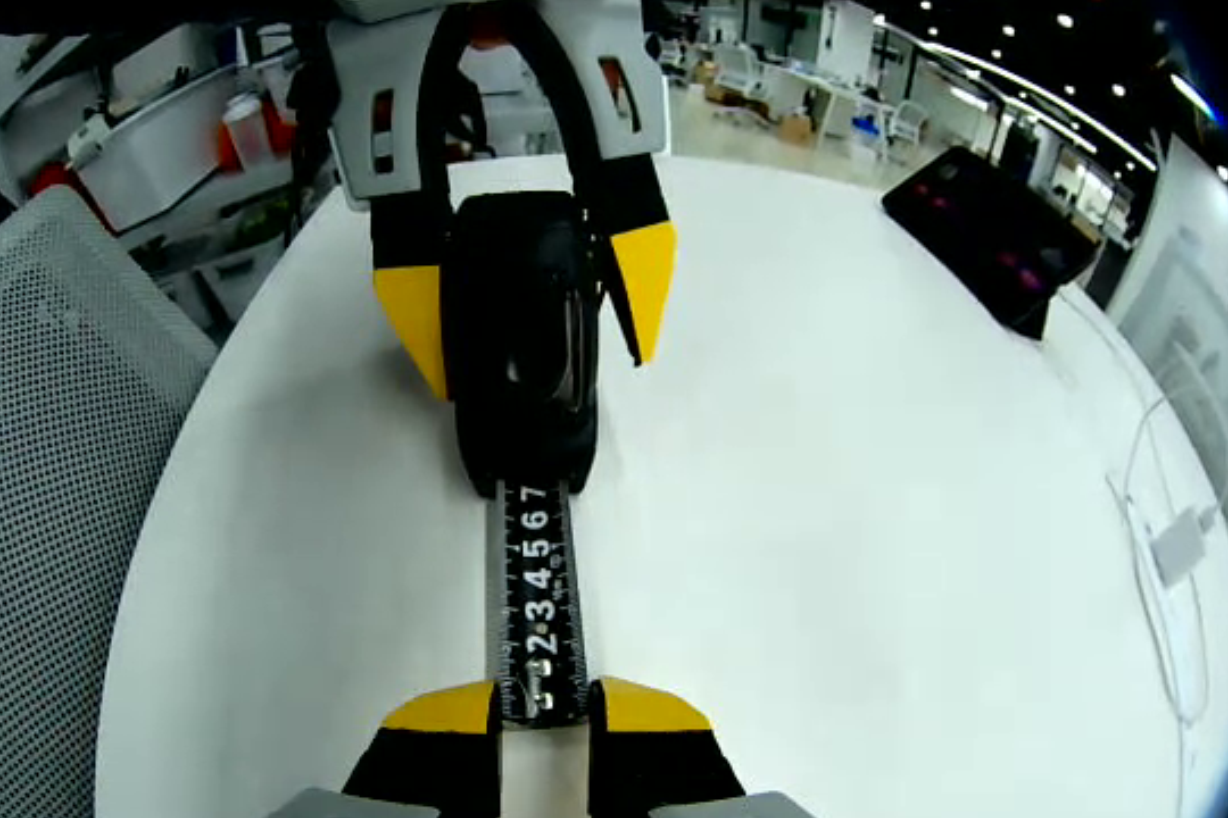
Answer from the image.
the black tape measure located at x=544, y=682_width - 2.2 cm
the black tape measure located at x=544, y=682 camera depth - 11.3 cm
